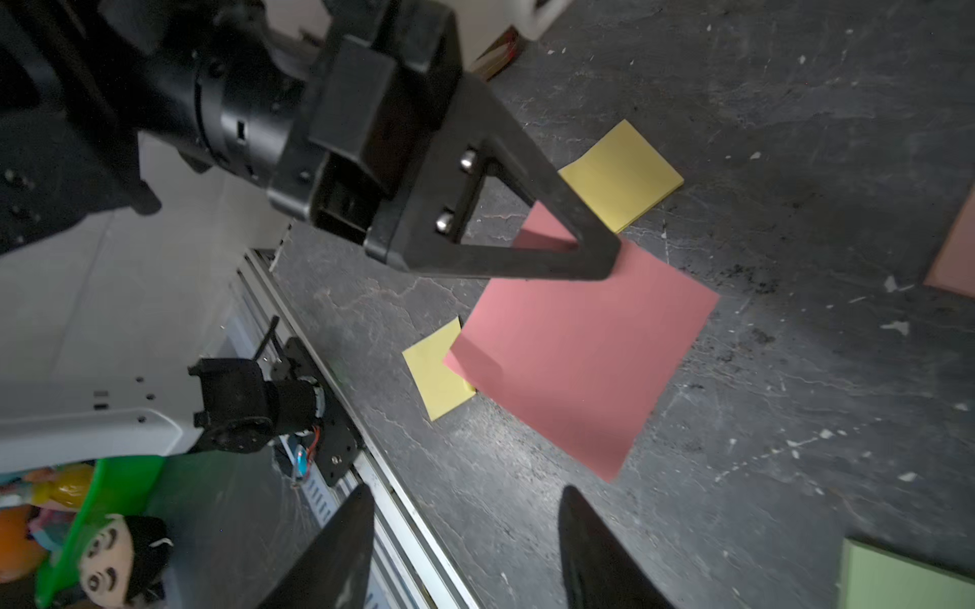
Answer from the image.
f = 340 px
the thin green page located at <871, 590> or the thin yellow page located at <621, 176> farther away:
The thin yellow page.
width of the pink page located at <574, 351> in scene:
7.5cm.
